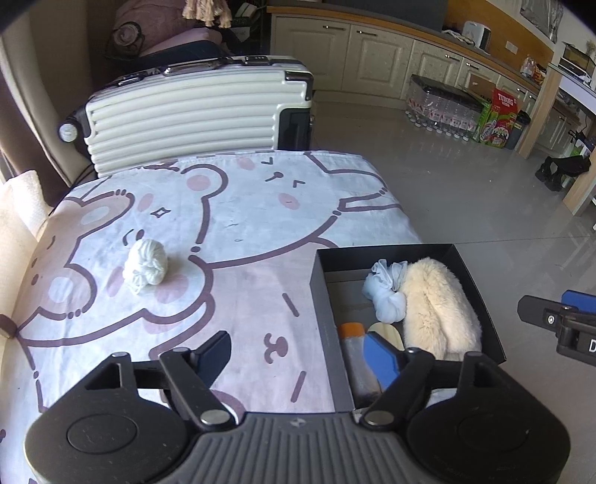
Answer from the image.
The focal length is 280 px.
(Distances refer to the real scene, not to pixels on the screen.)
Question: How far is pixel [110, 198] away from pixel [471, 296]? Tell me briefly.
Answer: Straight line: 64.3 cm.

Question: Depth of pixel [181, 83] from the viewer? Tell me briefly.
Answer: 39.6 cm or so.

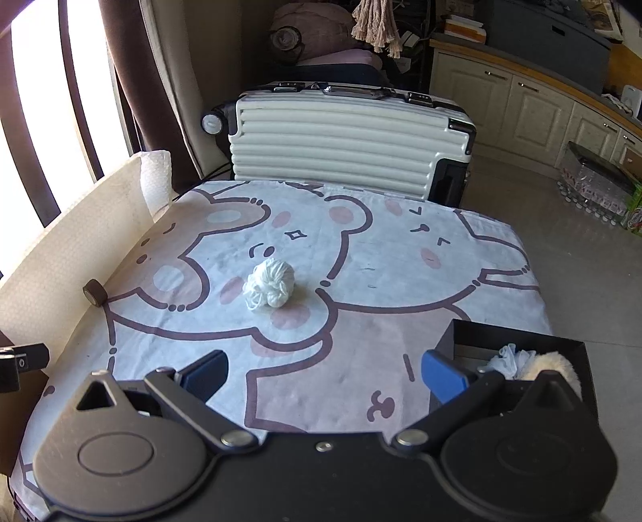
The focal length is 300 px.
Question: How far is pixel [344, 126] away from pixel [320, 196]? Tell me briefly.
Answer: Straight line: 14.4 cm.

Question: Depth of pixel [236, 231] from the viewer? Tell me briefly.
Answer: 50.4 cm or so.

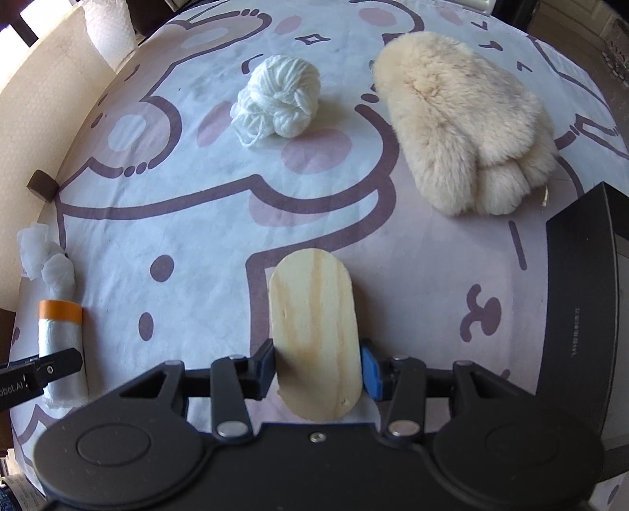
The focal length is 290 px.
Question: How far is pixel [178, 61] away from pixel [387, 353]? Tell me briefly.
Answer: Straight line: 38.4 cm.

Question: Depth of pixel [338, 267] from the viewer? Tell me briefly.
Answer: 14.0 cm or so.

